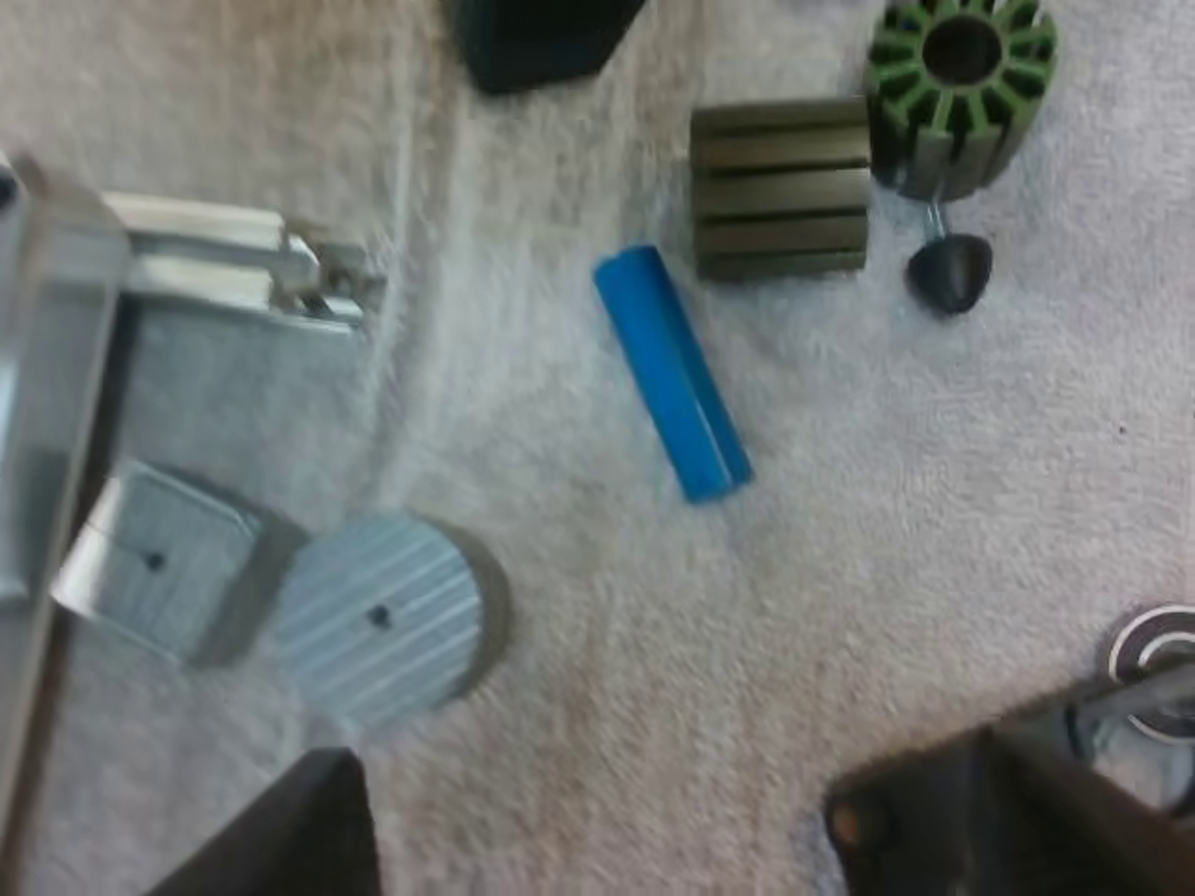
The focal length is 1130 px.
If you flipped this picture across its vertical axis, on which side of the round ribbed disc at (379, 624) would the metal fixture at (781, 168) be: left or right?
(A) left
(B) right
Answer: A
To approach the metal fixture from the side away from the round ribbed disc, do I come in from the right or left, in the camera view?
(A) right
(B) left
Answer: A
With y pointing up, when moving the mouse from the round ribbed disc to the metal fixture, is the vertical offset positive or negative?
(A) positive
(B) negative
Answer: A
